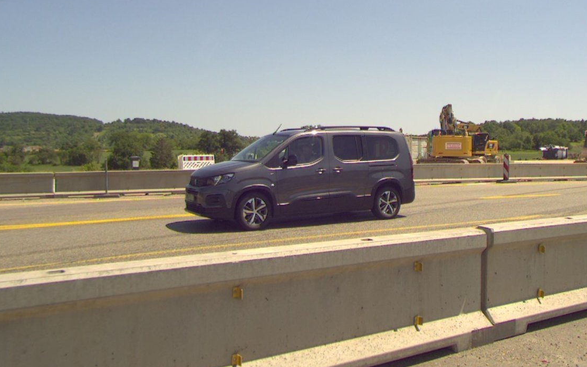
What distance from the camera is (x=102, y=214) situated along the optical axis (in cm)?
1066

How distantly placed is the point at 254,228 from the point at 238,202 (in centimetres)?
53

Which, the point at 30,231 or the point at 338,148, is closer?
the point at 30,231

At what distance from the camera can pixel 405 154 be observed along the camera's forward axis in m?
11.0

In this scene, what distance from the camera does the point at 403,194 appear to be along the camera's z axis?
1094 centimetres

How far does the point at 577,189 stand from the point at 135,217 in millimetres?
13656

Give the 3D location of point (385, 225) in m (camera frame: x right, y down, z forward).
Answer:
(1.61, 0.71, 9.07)

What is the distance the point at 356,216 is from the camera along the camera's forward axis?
10440mm

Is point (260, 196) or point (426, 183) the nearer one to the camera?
point (260, 196)

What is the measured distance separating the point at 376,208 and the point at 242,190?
3729mm

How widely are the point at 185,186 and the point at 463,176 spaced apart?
1175 centimetres

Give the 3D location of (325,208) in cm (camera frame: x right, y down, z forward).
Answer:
(63, 46, 1012)

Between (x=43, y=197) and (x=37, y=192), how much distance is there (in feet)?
3.98

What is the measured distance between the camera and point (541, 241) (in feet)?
14.2

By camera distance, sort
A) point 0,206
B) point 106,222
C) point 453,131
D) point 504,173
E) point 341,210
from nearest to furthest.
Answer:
point 106,222 < point 341,210 < point 0,206 < point 504,173 < point 453,131

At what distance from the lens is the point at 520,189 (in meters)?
16.7

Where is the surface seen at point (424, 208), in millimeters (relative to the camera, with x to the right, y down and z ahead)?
(2982, 532, 11710)

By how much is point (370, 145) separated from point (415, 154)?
1127mm

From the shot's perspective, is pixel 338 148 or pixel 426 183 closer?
pixel 338 148

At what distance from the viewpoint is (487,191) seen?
620 inches

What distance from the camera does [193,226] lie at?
31.0ft

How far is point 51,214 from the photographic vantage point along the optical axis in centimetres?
1072

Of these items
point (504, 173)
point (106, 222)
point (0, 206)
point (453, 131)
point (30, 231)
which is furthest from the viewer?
point (453, 131)
